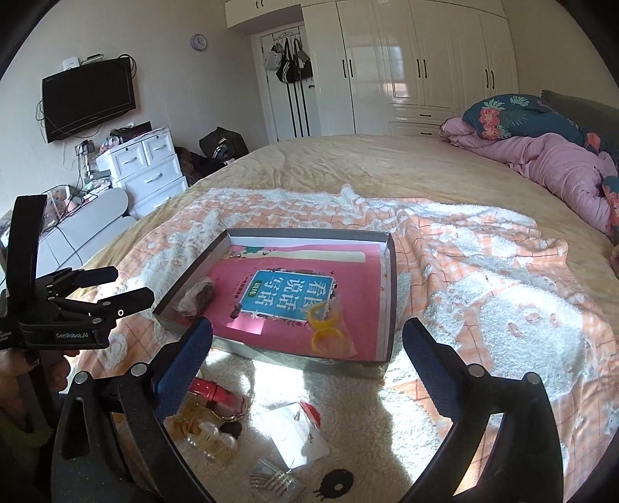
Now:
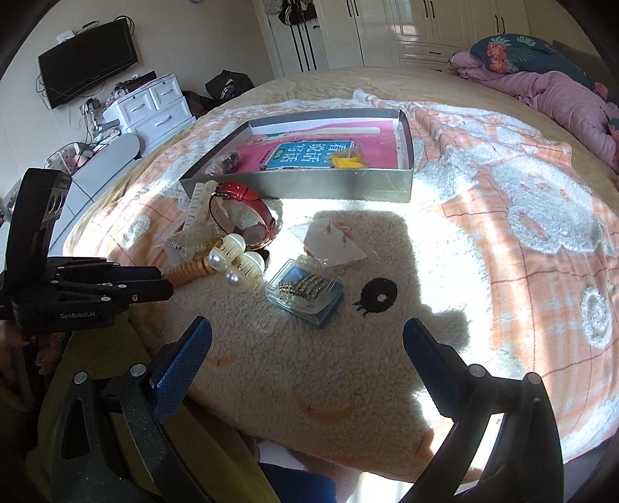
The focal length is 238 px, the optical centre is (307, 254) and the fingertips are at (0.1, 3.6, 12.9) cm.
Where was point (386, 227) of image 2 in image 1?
[354, 415]
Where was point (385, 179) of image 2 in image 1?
[359, 367]
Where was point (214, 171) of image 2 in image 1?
[186, 310]
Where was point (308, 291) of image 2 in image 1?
[275, 489]
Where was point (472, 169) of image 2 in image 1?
[458, 323]
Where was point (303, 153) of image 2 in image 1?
[280, 294]
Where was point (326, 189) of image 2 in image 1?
[298, 361]
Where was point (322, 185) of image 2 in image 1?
[294, 362]
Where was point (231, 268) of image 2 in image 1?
[208, 450]
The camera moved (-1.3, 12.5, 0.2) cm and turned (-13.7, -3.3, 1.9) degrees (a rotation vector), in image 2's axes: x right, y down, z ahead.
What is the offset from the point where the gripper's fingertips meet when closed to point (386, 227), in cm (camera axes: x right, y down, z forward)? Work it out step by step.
Match in image 1: (354, 415)
Lens distortion: too large to triangulate
Estimated depth ~ 20.6 cm
Right of the camera ~ 7.2 cm
Down from the camera ~ -2.4 cm
Offset = (right, down, depth) - fingertips = (7.2, -2.4, 20.6) - (0.1, 3.6, 12.9) = (7.1, -6.0, 7.7) cm
Between the fingers? no
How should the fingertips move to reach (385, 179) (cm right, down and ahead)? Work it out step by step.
Match in image 1: (359, 367)
Lens distortion: too large to triangulate
Estimated depth ~ 21.2 cm
Right of the camera ~ 7.4 cm
Down from the camera ~ -7.2 cm
Offset = (right, down, depth) - fingertips = (7.4, -7.2, 21.2) - (0.1, 3.6, 12.9) = (7.3, -10.8, 8.3) cm
Between the fingers? no
